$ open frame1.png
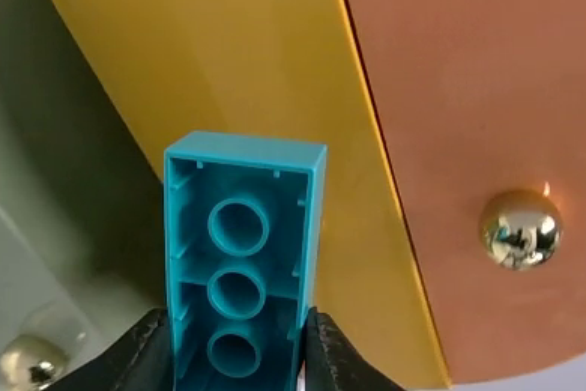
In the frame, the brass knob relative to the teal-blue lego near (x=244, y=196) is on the right.
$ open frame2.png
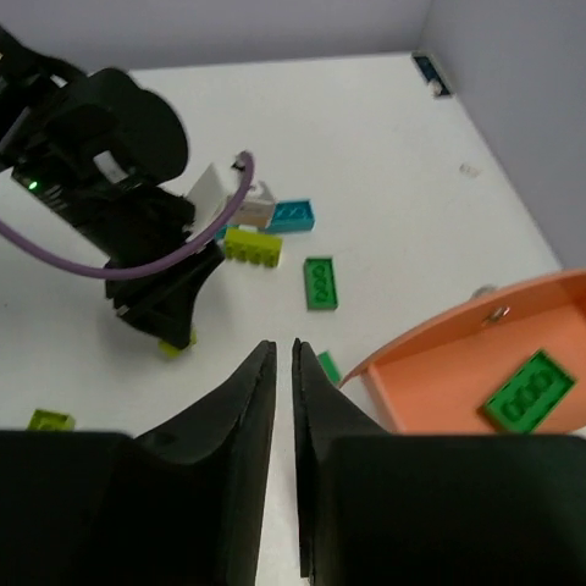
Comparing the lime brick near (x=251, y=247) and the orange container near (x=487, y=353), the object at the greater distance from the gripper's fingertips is the lime brick.
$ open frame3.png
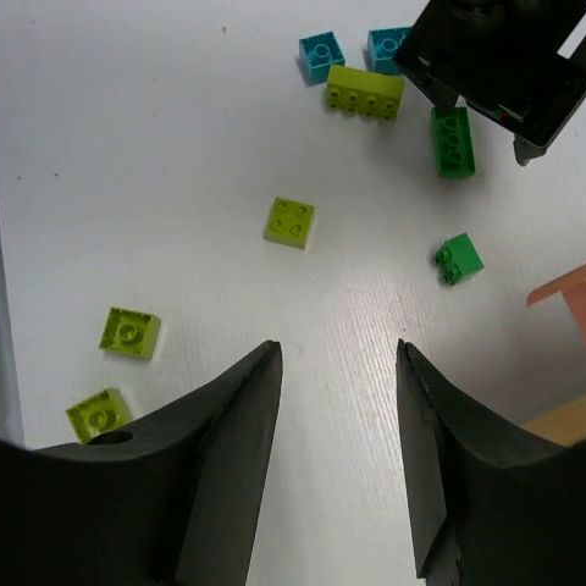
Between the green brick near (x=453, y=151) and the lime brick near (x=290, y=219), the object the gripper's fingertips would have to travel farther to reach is the green brick.
